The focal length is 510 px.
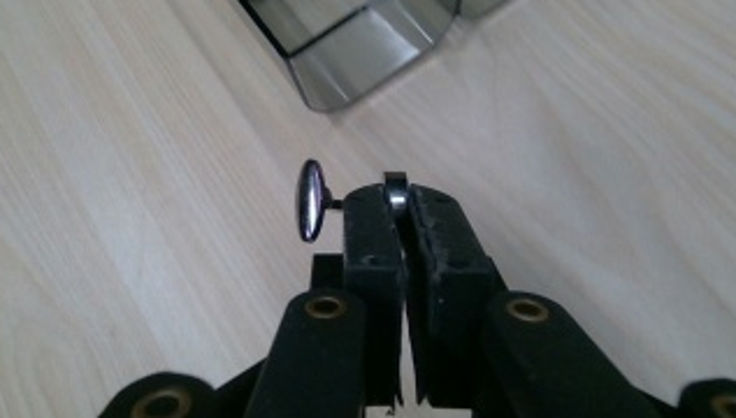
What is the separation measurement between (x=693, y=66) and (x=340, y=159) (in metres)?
0.123

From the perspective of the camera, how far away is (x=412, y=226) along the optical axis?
3.66 inches

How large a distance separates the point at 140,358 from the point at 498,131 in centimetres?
13.9

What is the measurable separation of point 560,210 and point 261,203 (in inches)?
3.86

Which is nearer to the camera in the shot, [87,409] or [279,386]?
[279,386]

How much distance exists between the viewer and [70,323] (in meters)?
0.166

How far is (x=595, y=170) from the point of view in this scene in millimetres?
165

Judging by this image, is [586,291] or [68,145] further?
[68,145]

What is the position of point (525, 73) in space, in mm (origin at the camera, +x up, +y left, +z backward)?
(48, -55, -177)

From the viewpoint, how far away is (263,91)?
0.604 ft

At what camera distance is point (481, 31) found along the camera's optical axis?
183 millimetres

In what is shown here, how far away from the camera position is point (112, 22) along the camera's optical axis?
0.200 m

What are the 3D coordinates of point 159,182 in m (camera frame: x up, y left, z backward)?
(0.010, 0.075, -0.178)

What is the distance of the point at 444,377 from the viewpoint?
76mm

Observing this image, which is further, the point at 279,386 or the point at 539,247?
the point at 539,247

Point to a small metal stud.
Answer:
(312, 198)

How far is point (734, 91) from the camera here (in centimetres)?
16.8

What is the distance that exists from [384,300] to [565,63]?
13.6 cm
